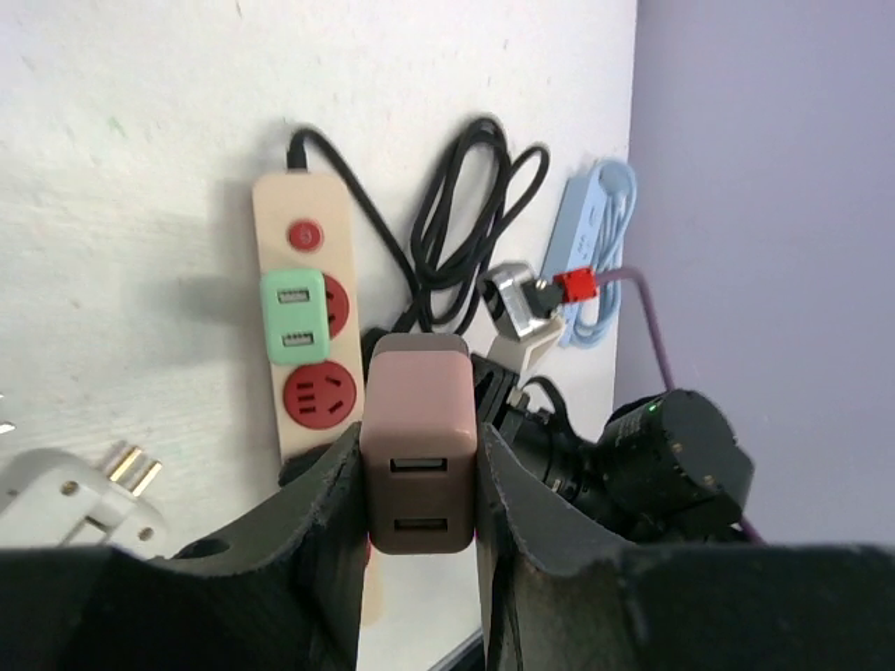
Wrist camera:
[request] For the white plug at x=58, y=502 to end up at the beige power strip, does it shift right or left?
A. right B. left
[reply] A.
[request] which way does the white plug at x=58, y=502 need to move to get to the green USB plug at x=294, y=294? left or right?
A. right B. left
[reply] A.
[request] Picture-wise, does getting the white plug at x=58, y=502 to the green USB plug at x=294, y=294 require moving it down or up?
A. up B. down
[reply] A.
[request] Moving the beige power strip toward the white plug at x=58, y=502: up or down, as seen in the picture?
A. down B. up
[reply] A.
